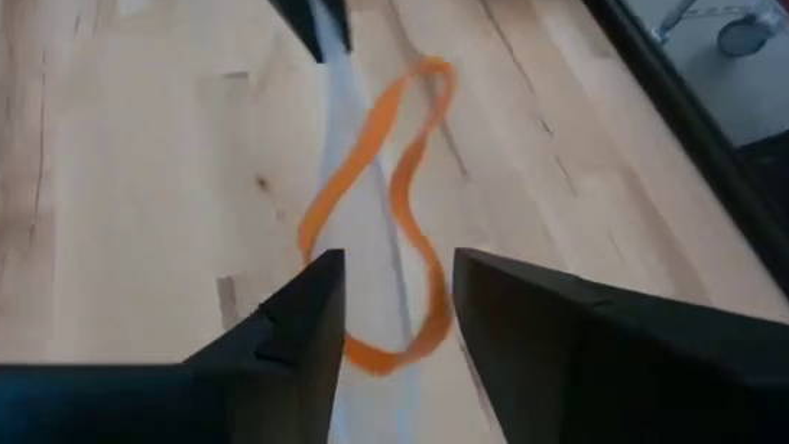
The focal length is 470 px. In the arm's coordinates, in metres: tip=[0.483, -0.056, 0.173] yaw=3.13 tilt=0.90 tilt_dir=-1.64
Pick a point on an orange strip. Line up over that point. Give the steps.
Orange strip: at (377, 362)
Spot straight below the gripper: (353, 381)
Error right in the picture ≈ 0.014 m
Error up in the picture ≈ 0.010 m
Picture right, in the arm's axes = (cos(yaw), sin(yaw)) = (cos(3.13), sin(3.13)) = (-1.000, 0.012)
Picture up, in the arm's axes = (-sin(yaw), cos(yaw)) = (-0.012, -1.000)
Move = error right * picture right + error up * picture up = 0.014 * (-1.000, 0.012) + 0.010 * (-0.012, -1.000) = (-0.014, -0.010) m
New position = tip + move = (0.483, -0.056) + (-0.014, -0.010) = (0.469, -0.066) m
Distance to move = sqrt((-0.014)^2 + (-0.010)^2) = 0.017 m
Lined up before the move (within 0.02 m)? 0.017 < 0.02, so yes
